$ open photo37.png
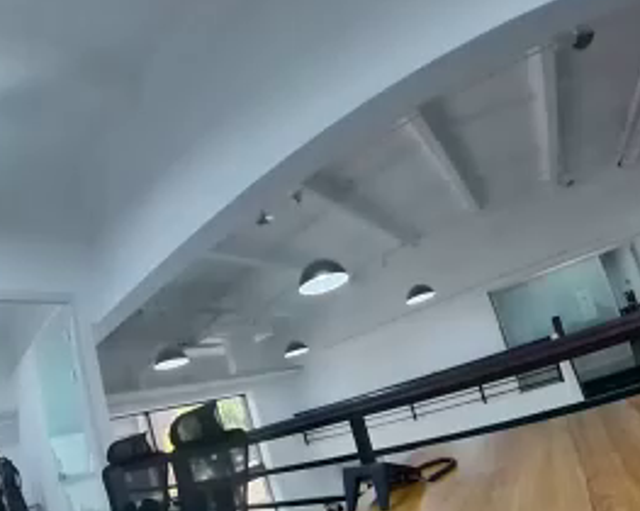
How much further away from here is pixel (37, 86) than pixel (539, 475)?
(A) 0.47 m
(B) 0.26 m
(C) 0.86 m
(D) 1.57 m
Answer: D
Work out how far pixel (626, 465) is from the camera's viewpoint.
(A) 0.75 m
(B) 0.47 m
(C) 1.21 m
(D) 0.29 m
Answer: B
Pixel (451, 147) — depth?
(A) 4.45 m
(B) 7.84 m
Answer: A
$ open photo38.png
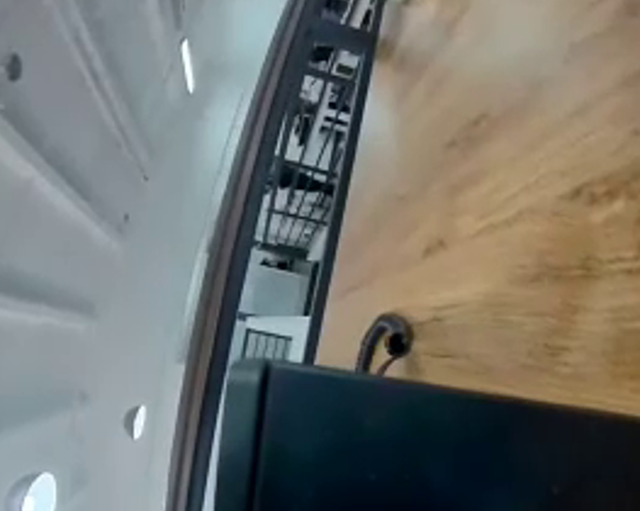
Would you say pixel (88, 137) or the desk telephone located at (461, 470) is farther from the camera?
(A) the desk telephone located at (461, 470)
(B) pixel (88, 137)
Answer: B
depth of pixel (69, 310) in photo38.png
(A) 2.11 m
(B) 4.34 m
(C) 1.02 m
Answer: B
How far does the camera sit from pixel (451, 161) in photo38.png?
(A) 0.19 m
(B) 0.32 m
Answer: B
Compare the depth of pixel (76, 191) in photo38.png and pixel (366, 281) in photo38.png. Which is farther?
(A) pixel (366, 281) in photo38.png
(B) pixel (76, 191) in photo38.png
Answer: B
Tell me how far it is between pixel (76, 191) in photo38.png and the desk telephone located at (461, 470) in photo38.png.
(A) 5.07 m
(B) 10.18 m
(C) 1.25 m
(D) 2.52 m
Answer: A
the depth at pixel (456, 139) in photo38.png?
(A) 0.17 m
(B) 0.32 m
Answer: B
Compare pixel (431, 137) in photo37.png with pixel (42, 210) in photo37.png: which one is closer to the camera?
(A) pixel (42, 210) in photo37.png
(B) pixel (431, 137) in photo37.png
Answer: A
